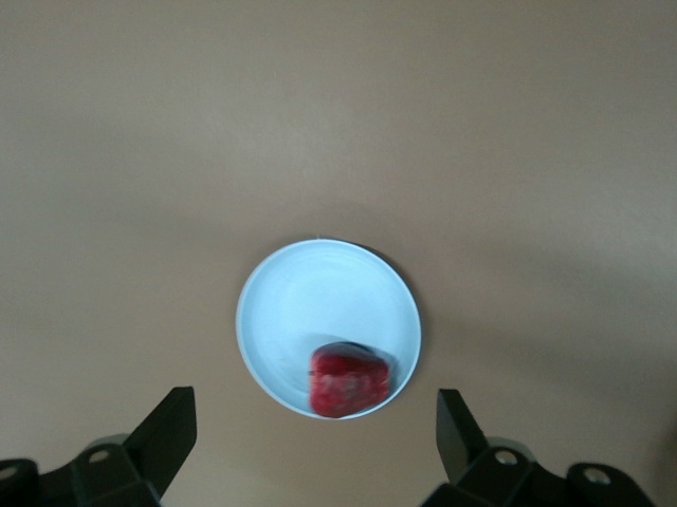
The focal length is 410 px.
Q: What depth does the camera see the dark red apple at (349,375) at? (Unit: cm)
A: 40 centimeters.
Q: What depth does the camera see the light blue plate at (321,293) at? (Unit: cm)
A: 44 centimeters.
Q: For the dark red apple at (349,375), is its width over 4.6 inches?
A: No.
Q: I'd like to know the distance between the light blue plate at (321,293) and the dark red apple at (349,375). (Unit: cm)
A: 9 centimeters.
